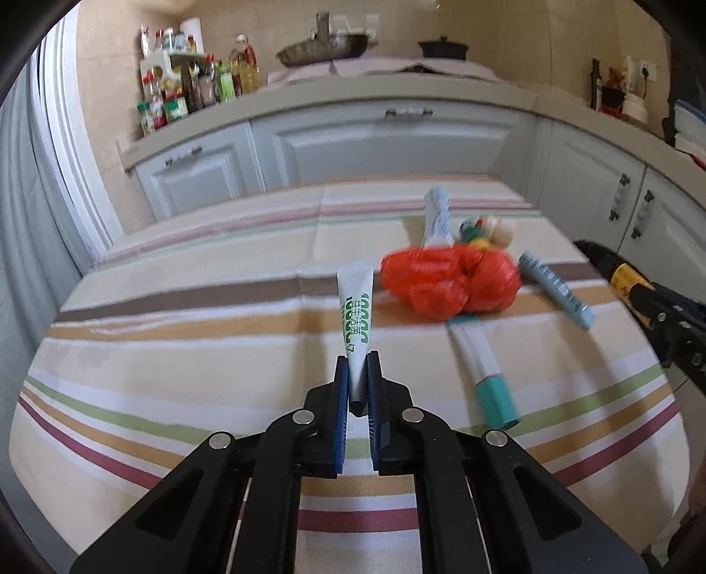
<question>how far away is the spot at (536, 452) from the camera in this shot
Roughly is fine. Spell it out.</question>
<answer>Eleven centimetres.</answer>
<question>Looking at this photo, what's the depth of the spot at (420, 428)? Roughly is fine. Spell it out.</question>
<answer>Seven centimetres.</answer>
<question>What is the depth value of the spot at (280, 312)? Roughly is fine. Spell it out.</question>
<answer>Twenty centimetres.</answer>
<question>i need the depth for the spot at (239, 143)
Roughly is fine. Spell it out.</question>
<answer>Fifty-six centimetres.</answer>
<question>Tell me the distance from the viewpoint to the spot at (324, 321). Roughly is fine. Spell it out.</question>
<answer>Nineteen centimetres.</answer>
<question>For the log: distance between the spot at (239, 143) and the spot at (324, 321)? Roughly is fine. Spell it out.</question>
<answer>Sixty-one centimetres.</answer>
